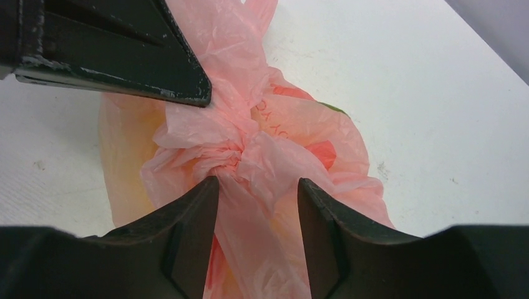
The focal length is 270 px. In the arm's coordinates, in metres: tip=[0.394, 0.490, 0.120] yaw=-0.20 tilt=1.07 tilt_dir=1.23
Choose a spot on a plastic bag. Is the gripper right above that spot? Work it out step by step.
Plastic bag: pixel (267, 138)
Where the gripper would land: (256, 182)
Gap right in the picture ~ 0.004 m
Gap up in the picture ~ 0.024 m
Picture right, in the arm's axes = (cos(yaw), sin(yaw)) = (cos(-0.20), sin(-0.20)) = (0.980, -0.199)
Picture up, in the arm's axes = (-sin(yaw), cos(yaw)) = (0.199, 0.980)
Move = gap right * picture right + gap up * picture up = 0.004 * (0.980, -0.199) + 0.024 * (0.199, 0.980) = (0.009, 0.023) m
Target = tip + move = (0.394, 0.490) + (0.009, 0.023) = (0.403, 0.513) m
Length of the move = sqrt(0.009**2 + 0.023**2) = 0.025 m
Lined up (within 0.02 m)? 0.025 >= 0.02, so no
